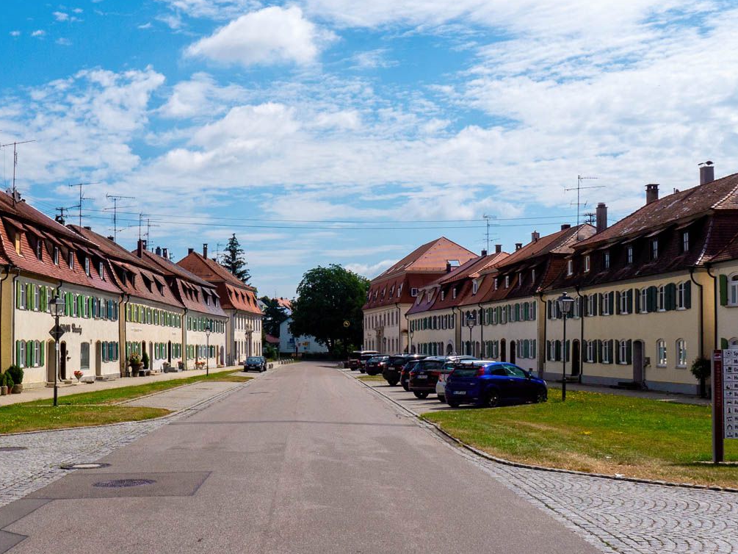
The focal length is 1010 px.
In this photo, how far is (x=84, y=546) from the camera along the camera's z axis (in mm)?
9097

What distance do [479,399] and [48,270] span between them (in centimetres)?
2454

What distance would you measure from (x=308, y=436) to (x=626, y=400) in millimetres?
20621

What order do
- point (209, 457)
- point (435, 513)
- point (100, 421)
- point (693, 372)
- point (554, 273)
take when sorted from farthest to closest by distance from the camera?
point (554, 273) > point (693, 372) > point (100, 421) > point (209, 457) > point (435, 513)

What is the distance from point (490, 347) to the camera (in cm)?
7840

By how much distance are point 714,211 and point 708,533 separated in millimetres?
34419

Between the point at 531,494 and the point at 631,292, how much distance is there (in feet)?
126

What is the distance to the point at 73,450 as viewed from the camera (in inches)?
719

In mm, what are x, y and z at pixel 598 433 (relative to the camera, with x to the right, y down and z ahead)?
(5060, 3481, 23322)

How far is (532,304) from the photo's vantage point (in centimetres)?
6641

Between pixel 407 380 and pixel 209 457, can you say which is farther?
pixel 407 380

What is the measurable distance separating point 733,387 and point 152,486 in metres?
9.59

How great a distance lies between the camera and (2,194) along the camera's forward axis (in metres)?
54.0

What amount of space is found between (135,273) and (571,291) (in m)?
30.2

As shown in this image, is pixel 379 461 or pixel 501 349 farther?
pixel 501 349

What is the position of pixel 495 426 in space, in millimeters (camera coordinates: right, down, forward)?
(3025, 3629, 25176)

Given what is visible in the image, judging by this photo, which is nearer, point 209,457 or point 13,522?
point 13,522

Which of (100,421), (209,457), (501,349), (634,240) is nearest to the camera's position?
(209,457)

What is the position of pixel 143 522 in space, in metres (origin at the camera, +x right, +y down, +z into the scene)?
(-2.35, 2.57, 10.40)

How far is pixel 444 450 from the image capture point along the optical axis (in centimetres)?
1962

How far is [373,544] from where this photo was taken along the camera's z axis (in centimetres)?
960

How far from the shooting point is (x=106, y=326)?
60352 mm

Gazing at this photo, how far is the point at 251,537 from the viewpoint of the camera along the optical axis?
9708 mm
